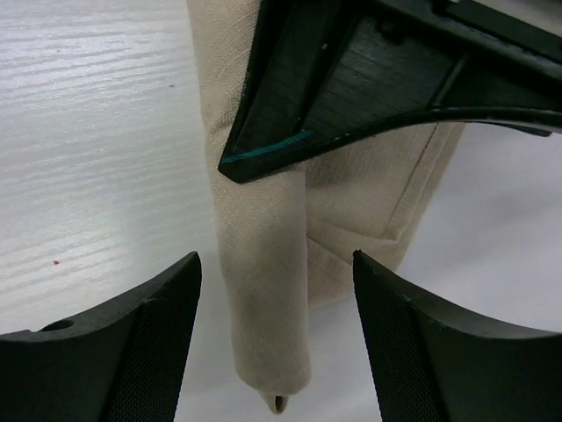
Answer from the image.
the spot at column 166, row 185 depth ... 6.4 inches
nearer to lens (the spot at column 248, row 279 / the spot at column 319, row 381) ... the spot at column 248, row 279
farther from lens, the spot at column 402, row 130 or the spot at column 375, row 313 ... the spot at column 402, row 130
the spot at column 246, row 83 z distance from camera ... 4.9 inches
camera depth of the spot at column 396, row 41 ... 4.0 inches
